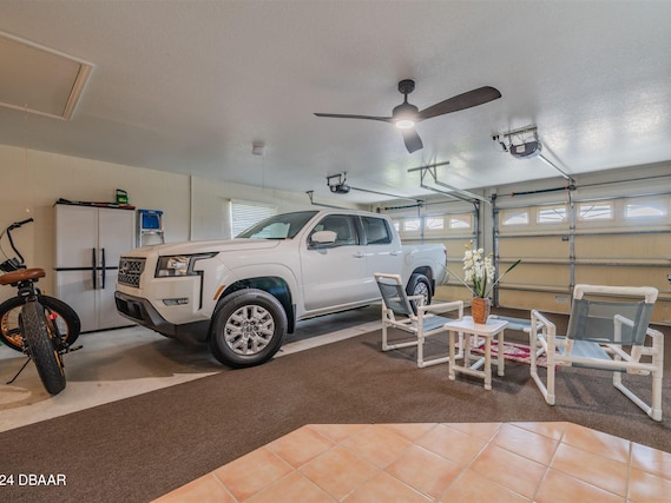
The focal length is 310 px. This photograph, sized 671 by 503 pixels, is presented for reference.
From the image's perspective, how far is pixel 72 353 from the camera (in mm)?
3853

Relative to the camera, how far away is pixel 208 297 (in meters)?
3.08

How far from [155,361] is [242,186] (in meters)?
4.44

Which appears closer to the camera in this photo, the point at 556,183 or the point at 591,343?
the point at 591,343

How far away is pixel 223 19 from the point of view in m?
2.05

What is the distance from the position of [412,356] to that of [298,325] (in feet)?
7.30

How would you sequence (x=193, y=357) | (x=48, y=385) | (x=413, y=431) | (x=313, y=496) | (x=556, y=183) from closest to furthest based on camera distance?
(x=313, y=496) → (x=413, y=431) → (x=48, y=385) → (x=193, y=357) → (x=556, y=183)

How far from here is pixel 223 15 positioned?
2.02m

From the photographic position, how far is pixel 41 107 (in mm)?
3330

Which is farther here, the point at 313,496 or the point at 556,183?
the point at 556,183

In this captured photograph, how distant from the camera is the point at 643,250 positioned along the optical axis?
5356 mm

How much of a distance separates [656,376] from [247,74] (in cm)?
396

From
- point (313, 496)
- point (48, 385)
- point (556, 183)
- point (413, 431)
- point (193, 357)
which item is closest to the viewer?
point (313, 496)

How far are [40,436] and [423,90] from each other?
156 inches

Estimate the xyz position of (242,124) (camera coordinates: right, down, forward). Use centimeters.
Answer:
(-110, -152, 371)

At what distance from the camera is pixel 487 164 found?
5352mm

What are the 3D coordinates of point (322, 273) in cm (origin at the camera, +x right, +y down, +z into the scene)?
(-16, 29, 400)

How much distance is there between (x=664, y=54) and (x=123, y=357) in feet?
19.3

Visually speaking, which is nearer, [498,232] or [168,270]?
[168,270]

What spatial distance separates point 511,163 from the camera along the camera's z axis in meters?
5.24

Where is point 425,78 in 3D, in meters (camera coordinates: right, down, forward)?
(0.79, -1.51, 2.65)

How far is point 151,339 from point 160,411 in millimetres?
2405

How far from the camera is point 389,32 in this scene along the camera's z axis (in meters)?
2.11
